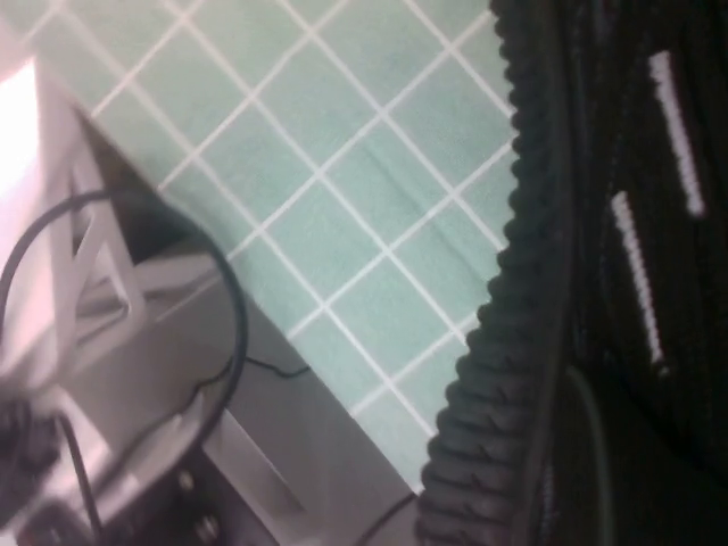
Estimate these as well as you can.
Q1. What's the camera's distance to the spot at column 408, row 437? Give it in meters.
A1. Roughly 0.325 meters

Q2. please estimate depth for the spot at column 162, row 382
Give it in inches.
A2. Roughly 13.4 inches

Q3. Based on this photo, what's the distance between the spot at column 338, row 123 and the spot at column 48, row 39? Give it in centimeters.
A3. Roughly 14.9 centimeters

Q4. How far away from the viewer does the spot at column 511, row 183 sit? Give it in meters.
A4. Roughly 0.302 meters

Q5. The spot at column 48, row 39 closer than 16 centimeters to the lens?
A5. No

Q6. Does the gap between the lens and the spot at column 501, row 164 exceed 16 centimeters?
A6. Yes

